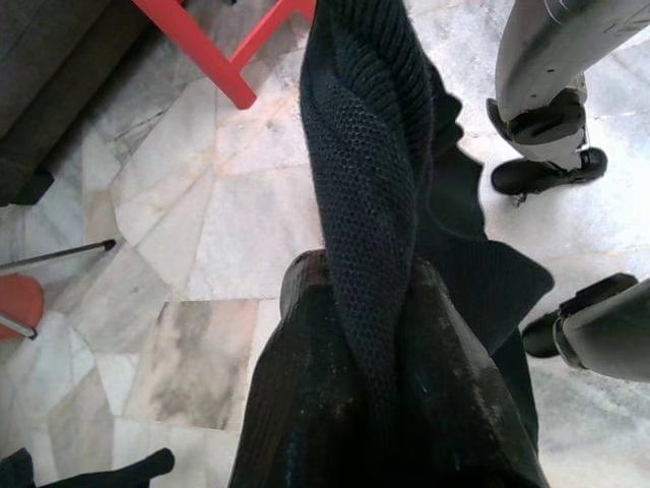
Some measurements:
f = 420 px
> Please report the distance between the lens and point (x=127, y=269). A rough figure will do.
1068mm
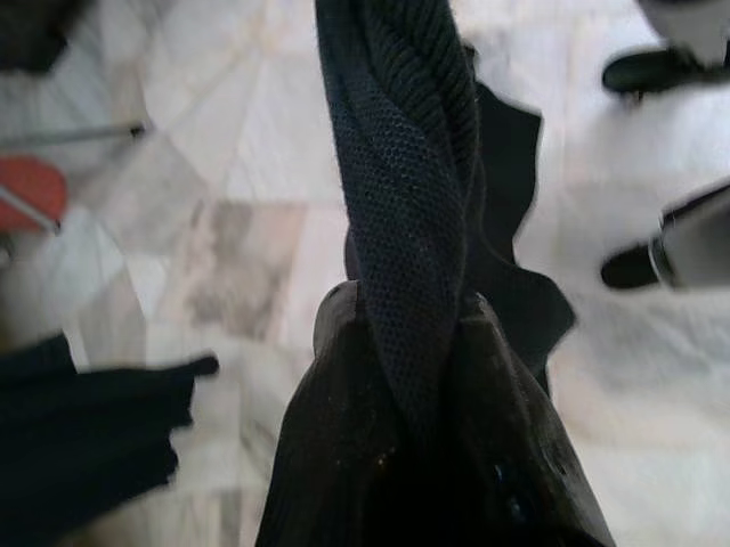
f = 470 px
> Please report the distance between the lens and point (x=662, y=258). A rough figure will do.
412mm
